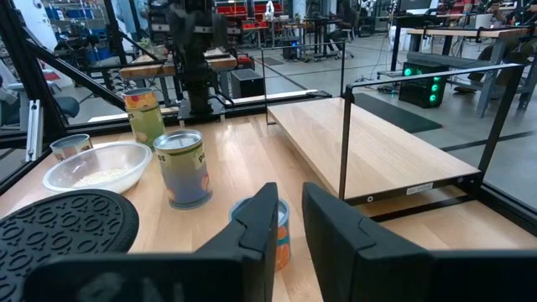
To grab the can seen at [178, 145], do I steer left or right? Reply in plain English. Going by the photo, left.
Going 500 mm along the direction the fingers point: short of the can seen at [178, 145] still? No
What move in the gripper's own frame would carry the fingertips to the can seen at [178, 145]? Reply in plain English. It's 127 mm left, 64 mm down and 247 mm forward.
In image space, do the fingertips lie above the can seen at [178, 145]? No.
